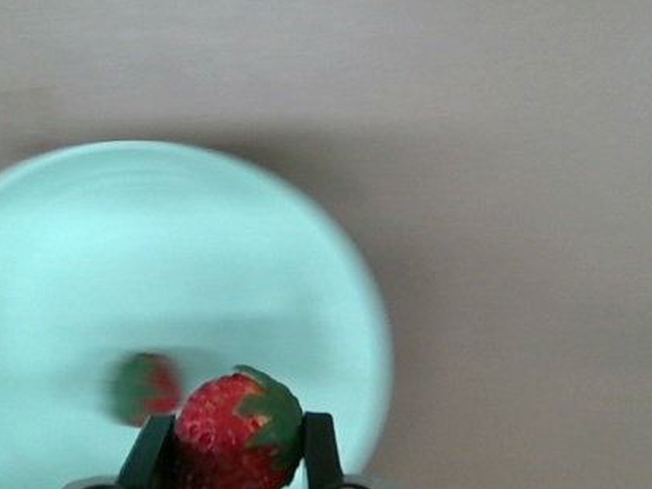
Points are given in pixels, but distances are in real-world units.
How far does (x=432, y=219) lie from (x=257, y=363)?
10.1 centimetres

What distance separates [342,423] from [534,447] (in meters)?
0.106

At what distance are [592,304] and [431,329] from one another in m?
0.078

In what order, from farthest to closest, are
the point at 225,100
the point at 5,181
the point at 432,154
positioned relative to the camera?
the point at 432,154 → the point at 225,100 → the point at 5,181

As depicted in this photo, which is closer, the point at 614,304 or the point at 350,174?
the point at 350,174

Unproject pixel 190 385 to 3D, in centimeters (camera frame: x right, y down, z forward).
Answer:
(-6.0, 6.2, 27.1)

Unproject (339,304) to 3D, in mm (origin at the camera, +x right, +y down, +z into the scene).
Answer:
(5, 25, 261)

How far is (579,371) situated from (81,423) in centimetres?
23.5

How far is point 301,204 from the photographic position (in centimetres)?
23.9

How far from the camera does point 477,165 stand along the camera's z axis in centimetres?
27.3

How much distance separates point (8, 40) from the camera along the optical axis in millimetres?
228

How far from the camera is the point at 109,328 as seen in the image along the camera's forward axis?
10.17 inches

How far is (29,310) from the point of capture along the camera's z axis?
0.250m

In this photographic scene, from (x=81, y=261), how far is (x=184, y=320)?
1.97 inches

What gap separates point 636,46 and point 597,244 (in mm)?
88

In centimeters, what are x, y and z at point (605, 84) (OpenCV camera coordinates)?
(12.1, -7.0, 27.3)

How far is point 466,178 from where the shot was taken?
0.274 meters

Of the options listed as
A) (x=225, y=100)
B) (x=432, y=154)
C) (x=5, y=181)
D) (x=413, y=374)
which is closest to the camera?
(x=5, y=181)

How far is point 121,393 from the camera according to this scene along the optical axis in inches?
9.76

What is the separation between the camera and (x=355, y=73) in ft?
0.833

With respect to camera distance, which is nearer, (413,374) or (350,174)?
(350,174)

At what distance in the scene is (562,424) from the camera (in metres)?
0.315

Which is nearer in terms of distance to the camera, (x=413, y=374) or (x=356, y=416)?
(x=356, y=416)
